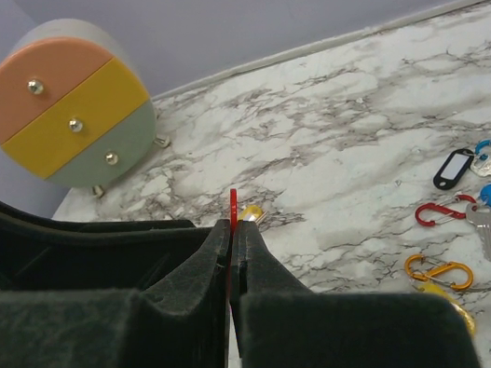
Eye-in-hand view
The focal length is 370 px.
Someone directly in front of the camera, looking back at it, wants to face the red carabiner at pixel (x=440, y=208). Should they turn right or left? -> Left
In a coordinate system for this image where y increases upward, would the orange carabiner at pixel (x=442, y=268) get a higher y value than the red carabiner at pixel (x=440, y=208)? -> No
